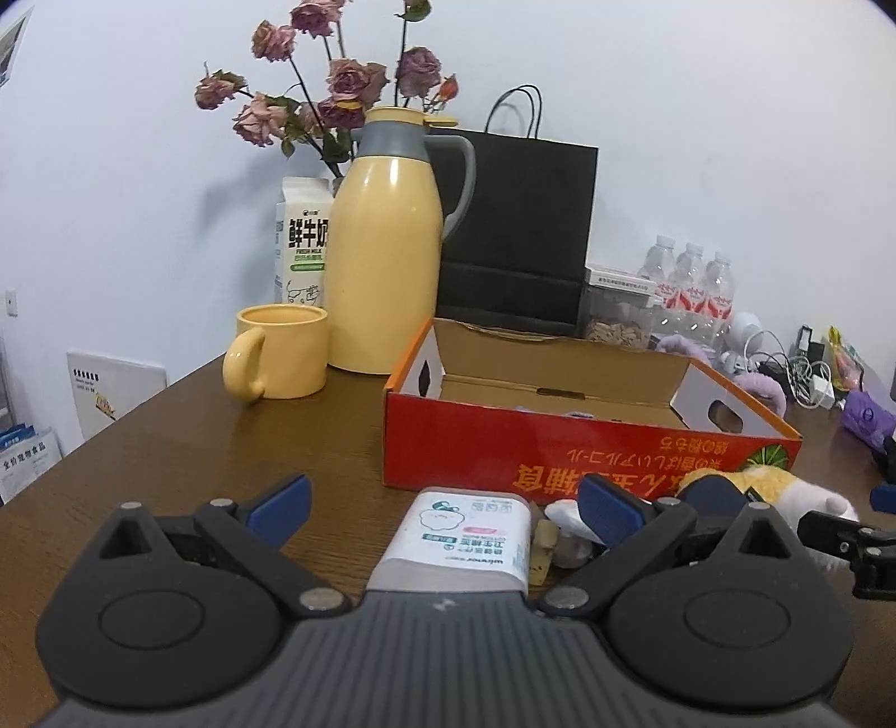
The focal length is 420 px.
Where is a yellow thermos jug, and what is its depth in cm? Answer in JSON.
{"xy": [390, 231], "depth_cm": 42.5}
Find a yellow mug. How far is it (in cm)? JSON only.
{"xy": [275, 357], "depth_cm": 36.7}
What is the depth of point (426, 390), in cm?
36.9
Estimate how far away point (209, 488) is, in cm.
24.1
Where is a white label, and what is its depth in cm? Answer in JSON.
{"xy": [446, 529], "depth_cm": 17.8}
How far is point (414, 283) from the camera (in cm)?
45.7
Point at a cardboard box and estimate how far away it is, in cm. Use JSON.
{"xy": [474, 438], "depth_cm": 25.2}
